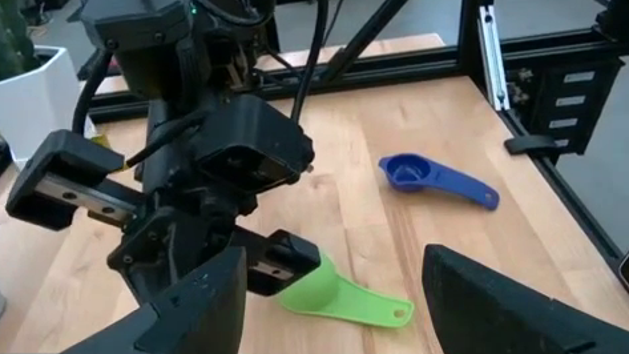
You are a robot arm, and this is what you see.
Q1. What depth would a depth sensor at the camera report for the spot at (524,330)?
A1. 2.6 inches.

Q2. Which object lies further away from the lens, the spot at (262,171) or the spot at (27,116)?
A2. The spot at (27,116).

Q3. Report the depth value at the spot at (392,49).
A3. 30.5 inches.

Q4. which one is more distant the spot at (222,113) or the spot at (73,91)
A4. The spot at (73,91).

